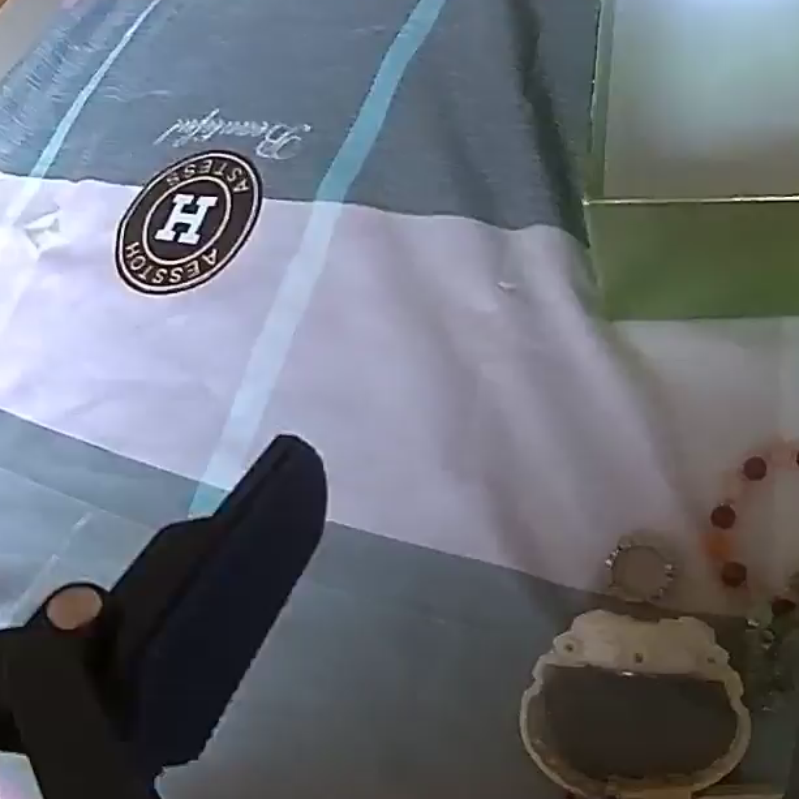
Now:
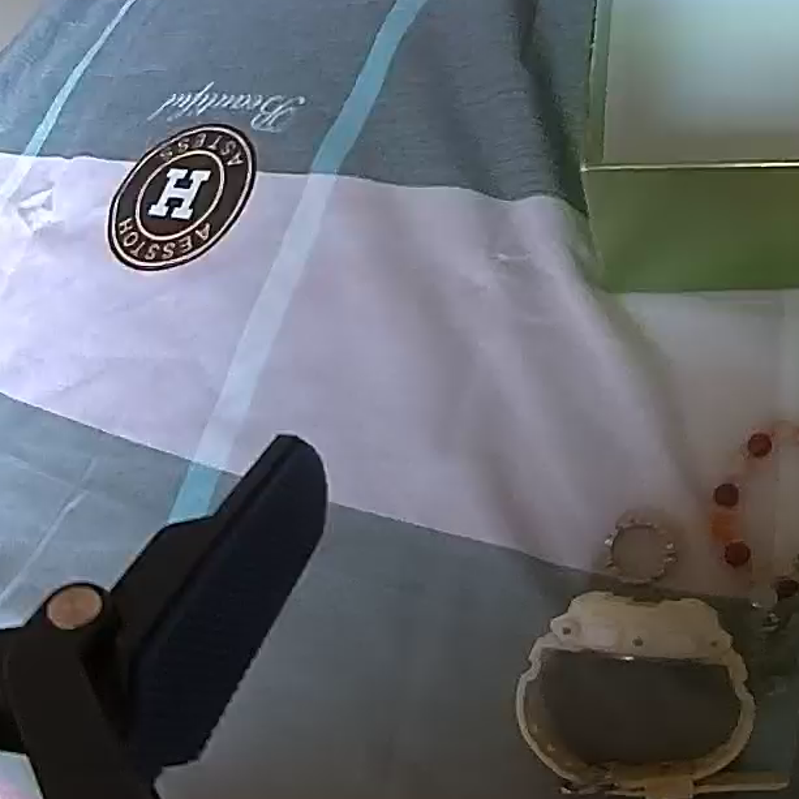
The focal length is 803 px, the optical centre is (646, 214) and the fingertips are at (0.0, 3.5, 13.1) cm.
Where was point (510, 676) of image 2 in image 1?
[514, 692]
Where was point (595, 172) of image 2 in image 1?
[596, 205]
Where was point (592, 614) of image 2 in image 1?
[594, 632]
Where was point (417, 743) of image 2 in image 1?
[426, 758]
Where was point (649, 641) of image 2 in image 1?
[649, 658]
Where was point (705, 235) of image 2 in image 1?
[704, 265]
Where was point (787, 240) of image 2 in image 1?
[784, 270]
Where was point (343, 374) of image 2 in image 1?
[351, 399]
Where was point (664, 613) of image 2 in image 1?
[663, 631]
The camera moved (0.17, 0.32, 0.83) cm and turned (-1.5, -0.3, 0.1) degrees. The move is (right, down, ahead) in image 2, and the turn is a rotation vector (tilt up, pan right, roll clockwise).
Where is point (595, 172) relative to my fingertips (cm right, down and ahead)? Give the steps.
Match in image 1: (596, 205)
Lens distortion: small
Corrected for the turn = (596, 205) rotated by (1.5, 0.3, -0.1) degrees = (600, 184)
Shift in y = 184 - 172 = 12 px
Pixels from centre = 184 - 214 = -30 px
Depth = (focal length × move down - pixels from centre × move ahead) / shift = (803 × 0.32 - (-30) × 0.83) / 12 = (256.96 - (-24.9)) / 12 = 281.86 / 12 = 23.5 cm
Right of the camera = (x - centre x) × depth / focal length = (595 - 646) × 23.5 / 803 = -1.5 cm
Down from the camera = (y - centre y) × depth / focal length = (172 - 214) × 23.5 / 803 = -1.2 cm
From the fingertips = (right, down, depth) - fingertips = (-1.5, -1.2, 23.5) - (0.0, 3.5, 13.1) = (-1.5, -4.7, 10.4) cm
Would closing now pinch that exact spot? no
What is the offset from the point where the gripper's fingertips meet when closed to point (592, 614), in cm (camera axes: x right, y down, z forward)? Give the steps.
Match in image 1: (594, 632)
Lens distortion: too large to triangulate
Depth ≈ 19.3 cm
Right of the camera ≈ -1.4 cm
Down from the camera ≈ 10.6 cm
From the fingertips = (right, down, depth) - fingertips = (-1.4, 10.6, 19.3) - (0.0, 3.5, 13.1) = (-1.4, 7.1, 6.2) cm
Would closing now pinch that exact spot? no
